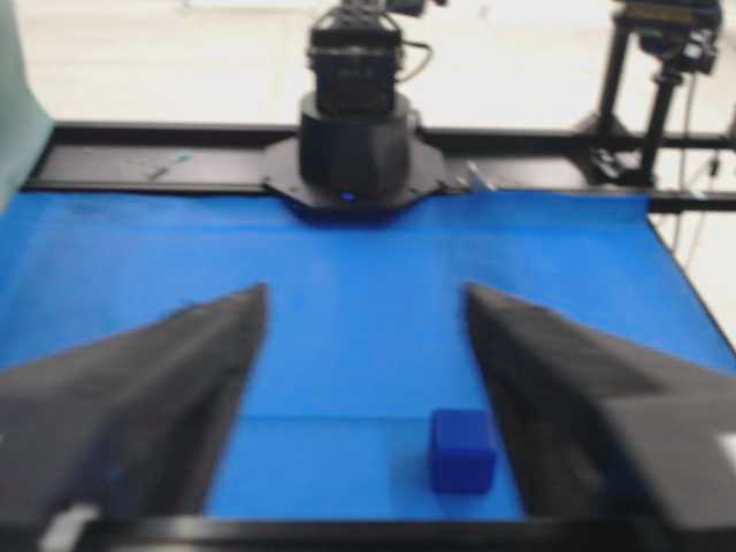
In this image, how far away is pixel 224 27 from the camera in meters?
3.332

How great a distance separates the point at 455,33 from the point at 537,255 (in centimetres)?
272.3

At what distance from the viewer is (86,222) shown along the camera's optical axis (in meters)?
0.754

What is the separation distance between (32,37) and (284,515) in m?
3.247

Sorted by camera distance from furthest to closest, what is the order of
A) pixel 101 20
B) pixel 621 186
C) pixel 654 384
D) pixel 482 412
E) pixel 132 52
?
1. pixel 101 20
2. pixel 132 52
3. pixel 621 186
4. pixel 482 412
5. pixel 654 384

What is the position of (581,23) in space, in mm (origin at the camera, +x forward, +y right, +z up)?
(3419, 1060, 1160)

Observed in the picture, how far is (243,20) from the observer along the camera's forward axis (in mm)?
3444

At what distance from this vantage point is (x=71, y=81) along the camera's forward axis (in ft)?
8.985

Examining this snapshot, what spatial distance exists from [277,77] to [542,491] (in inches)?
111.04

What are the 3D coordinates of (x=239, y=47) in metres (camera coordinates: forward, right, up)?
(3.098, -0.489, 0.946)

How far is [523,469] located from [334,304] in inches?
20.70

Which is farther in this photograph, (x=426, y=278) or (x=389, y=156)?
(x=389, y=156)

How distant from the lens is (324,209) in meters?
0.748

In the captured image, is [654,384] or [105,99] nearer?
[654,384]

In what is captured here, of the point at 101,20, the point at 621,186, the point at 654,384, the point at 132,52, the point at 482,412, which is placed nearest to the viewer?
the point at 654,384

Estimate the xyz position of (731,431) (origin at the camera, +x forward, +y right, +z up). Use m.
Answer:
(0.088, 0.045, -0.019)

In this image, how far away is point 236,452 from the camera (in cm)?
51.2

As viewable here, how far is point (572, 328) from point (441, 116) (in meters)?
2.404

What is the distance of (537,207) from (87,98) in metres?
2.224

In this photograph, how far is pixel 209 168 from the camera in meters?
0.870

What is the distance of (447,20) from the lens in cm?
339.9

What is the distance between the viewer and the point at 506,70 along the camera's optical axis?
2848 millimetres

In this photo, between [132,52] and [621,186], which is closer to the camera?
[621,186]
